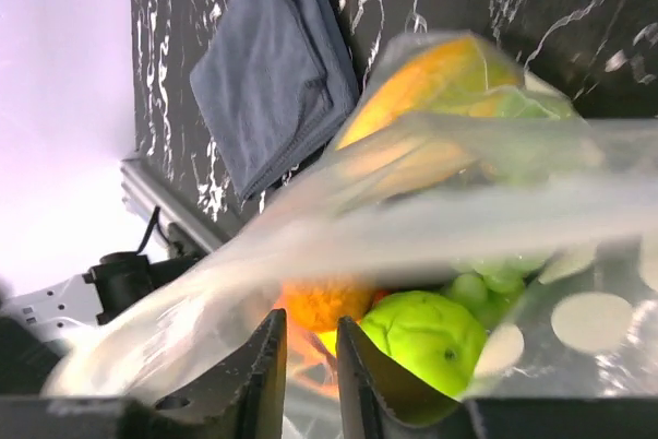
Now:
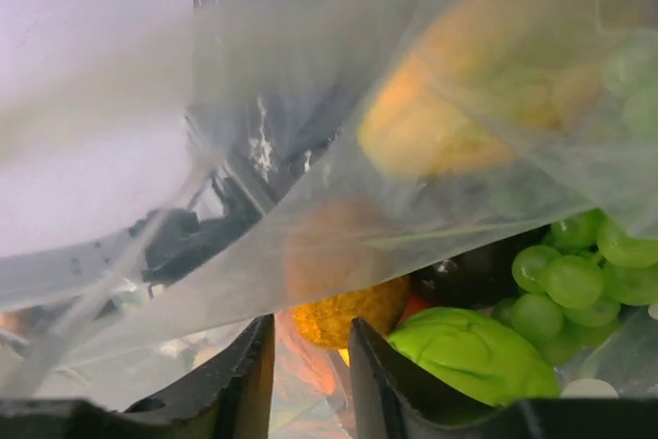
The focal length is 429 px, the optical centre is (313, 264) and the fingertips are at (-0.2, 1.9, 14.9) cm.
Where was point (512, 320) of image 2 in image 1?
[453, 296]
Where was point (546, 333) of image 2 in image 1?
[477, 302]
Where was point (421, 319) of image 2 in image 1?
[389, 301]
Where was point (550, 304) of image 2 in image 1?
[477, 279]
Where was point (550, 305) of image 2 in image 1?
[477, 279]
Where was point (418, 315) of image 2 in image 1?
[386, 298]
